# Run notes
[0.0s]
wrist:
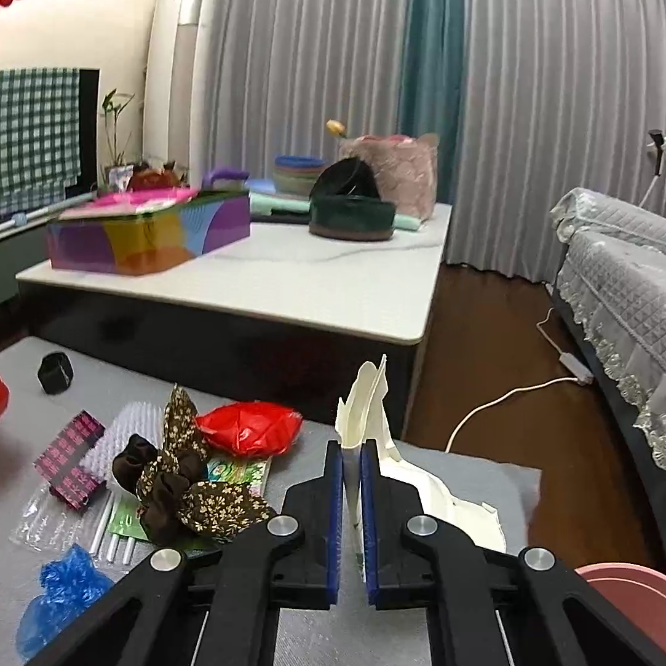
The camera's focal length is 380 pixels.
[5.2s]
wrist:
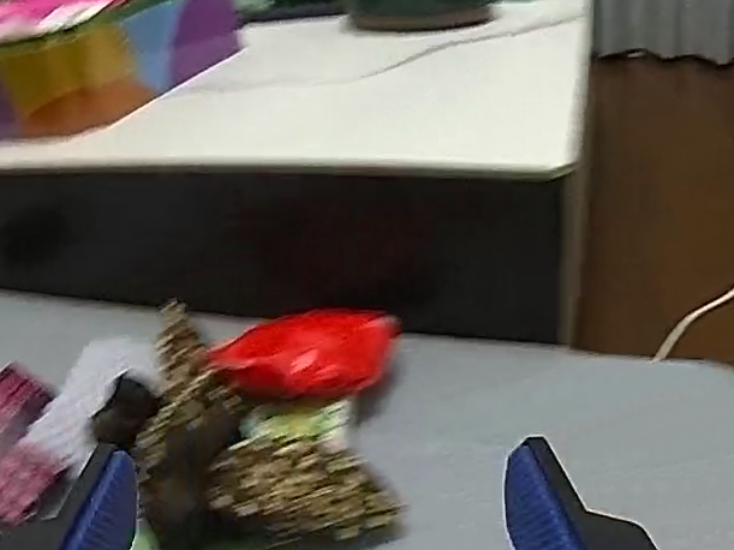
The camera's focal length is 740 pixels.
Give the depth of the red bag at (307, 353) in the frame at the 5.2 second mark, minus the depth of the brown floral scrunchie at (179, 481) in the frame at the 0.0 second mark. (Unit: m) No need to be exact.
0.12 m
